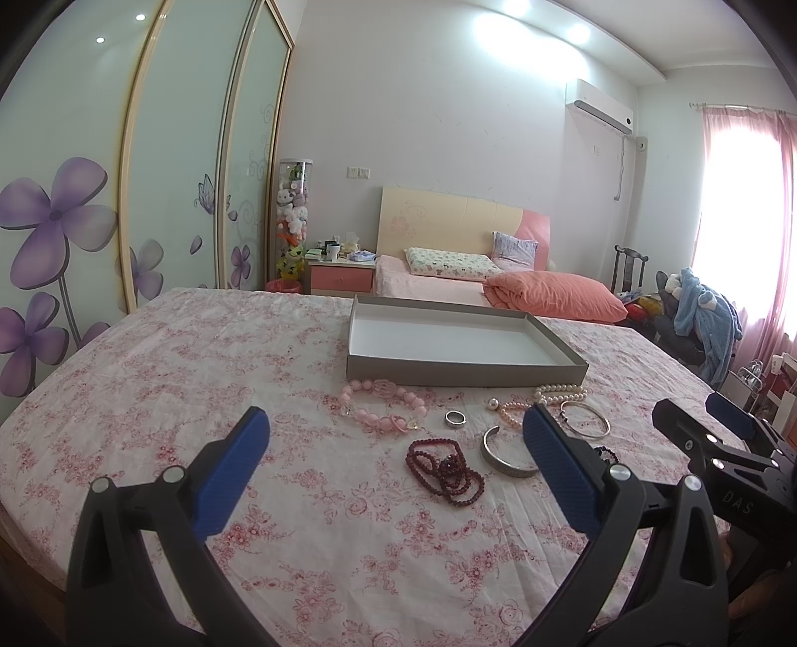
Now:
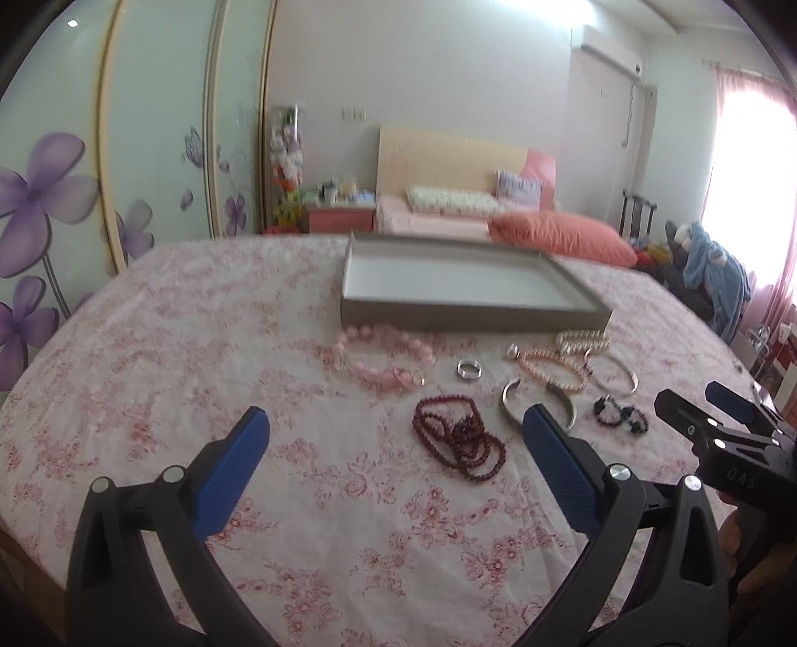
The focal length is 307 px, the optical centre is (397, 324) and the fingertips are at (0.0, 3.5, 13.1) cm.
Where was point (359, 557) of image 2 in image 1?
[360, 562]
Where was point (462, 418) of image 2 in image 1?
[447, 457]
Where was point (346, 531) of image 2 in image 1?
[349, 542]
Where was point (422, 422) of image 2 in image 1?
[414, 459]
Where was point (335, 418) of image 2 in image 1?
[342, 454]
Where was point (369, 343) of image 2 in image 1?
[370, 394]
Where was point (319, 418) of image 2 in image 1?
[327, 453]
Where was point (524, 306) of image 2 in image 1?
[509, 363]
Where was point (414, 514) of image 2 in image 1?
[406, 530]
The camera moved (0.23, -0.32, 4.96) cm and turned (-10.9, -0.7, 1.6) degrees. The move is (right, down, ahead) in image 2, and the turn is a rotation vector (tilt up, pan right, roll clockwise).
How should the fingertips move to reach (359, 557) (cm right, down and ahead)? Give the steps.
Match in image 1: (360, 562)
Lens distortion: too large to triangulate
Estimated depth ≈ 12.7 cm
Right of the camera ≈ -2.0 cm
Down from the camera ≈ 12.3 cm
Offset = (right, down, depth) − fingertips = (-2.0, 12.3, 12.7) − (0.0, 3.5, 13.1) = (-2.0, 8.8, -0.4) cm
Between the fingers? no
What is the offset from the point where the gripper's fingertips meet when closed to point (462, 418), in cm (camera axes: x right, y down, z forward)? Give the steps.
Match in image 1: (447, 457)
Lens distortion: too large to triangulate
Estimated depth ≈ 21.1 cm
Right of the camera ≈ 4.7 cm
Down from the camera ≈ 6.8 cm
Offset = (right, down, depth) − fingertips = (4.7, 6.8, 21.1) − (0.0, 3.5, 13.1) = (4.7, 3.3, 8.0) cm
Between the fingers? no
